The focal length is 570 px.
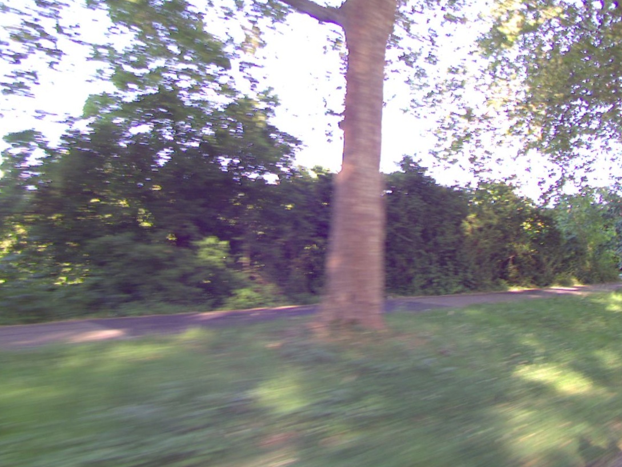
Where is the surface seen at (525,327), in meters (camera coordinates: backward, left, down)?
(-9.54, -3.54, 1.50)

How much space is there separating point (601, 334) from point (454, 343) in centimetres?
304

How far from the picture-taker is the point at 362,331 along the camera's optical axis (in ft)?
25.6

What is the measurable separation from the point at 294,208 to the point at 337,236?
6.54m

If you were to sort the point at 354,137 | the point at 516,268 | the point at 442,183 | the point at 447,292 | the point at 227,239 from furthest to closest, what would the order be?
1. the point at 516,268
2. the point at 442,183
3. the point at 447,292
4. the point at 227,239
5. the point at 354,137

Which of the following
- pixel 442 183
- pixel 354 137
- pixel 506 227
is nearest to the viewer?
pixel 354 137

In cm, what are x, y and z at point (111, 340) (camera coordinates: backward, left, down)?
(-706, 255, 131)

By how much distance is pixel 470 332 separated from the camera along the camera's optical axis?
901cm

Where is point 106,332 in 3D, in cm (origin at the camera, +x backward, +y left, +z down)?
(-839, 309, 143)

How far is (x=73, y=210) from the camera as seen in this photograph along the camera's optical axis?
14.7 meters

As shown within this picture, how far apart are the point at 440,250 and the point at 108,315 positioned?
549 inches

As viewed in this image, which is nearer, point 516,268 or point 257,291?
point 257,291

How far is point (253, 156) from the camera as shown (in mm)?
13938

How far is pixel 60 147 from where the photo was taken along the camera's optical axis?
45.9ft

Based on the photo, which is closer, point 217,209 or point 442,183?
point 217,209

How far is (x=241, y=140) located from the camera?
13609 millimetres

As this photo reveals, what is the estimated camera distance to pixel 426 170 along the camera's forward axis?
62.3ft

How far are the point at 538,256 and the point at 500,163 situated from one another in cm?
541

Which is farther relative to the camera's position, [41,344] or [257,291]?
[257,291]

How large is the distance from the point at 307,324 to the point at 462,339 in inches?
86.0

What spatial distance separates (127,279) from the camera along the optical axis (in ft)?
40.5

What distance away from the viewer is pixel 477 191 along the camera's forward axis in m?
21.6

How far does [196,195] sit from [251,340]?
797cm
